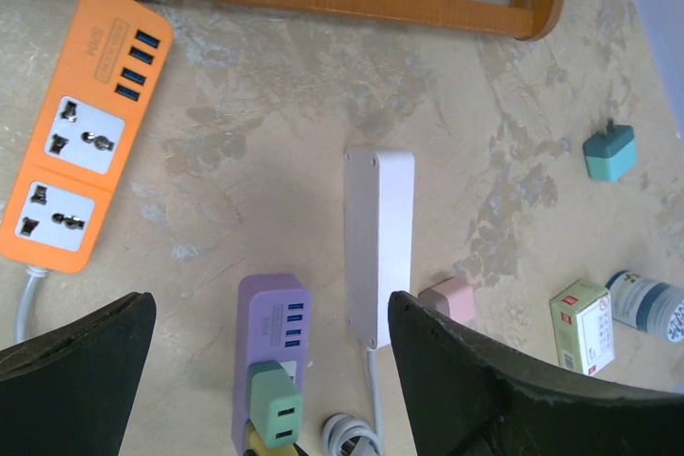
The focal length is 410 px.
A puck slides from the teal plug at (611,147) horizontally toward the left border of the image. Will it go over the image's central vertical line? yes
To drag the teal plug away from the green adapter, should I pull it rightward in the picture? yes
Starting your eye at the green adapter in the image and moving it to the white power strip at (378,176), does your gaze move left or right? right
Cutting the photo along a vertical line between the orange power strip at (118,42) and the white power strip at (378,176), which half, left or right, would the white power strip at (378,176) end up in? right
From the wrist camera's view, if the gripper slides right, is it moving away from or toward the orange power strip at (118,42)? away from
